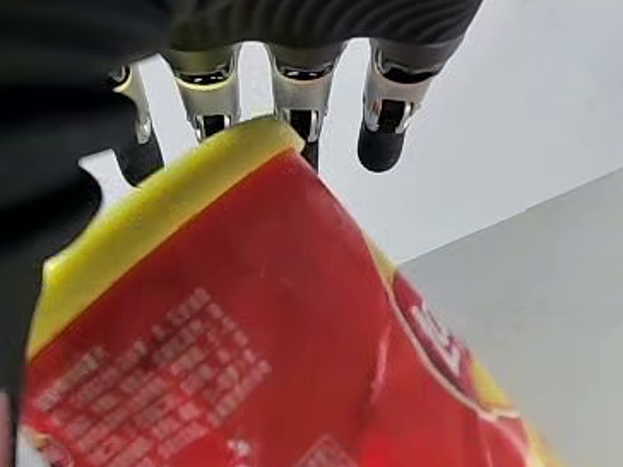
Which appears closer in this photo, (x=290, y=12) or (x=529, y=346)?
(x=290, y=12)

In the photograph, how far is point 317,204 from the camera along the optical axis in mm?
101

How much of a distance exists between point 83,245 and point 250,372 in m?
0.036

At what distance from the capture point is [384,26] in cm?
9.0

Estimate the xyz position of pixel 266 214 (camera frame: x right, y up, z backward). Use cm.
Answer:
(-0.8, 0.3, -9.8)

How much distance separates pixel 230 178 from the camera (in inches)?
3.89

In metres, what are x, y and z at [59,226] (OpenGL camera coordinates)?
(-0.027, 0.001, -0.057)

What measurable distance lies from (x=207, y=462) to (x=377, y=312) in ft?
0.132

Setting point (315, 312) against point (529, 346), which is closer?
point (315, 312)

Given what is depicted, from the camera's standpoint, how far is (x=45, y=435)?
0.091m

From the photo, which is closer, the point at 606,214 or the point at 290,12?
the point at 290,12

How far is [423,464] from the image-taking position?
0.330ft

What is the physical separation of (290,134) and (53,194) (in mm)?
57

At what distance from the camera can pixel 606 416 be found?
0.317 m

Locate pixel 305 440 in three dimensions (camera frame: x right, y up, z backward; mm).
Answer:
(-1, -36, -94)

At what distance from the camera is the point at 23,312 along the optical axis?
0.058 metres

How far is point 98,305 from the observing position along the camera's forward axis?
0.092 metres

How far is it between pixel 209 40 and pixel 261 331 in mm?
52

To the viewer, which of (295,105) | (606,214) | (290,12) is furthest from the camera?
(606,214)

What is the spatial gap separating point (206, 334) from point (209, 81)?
0.056 metres

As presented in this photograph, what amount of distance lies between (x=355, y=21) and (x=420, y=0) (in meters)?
0.011

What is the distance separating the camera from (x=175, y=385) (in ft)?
0.304

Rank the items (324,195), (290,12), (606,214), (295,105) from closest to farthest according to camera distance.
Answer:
(290,12) < (324,195) < (295,105) < (606,214)
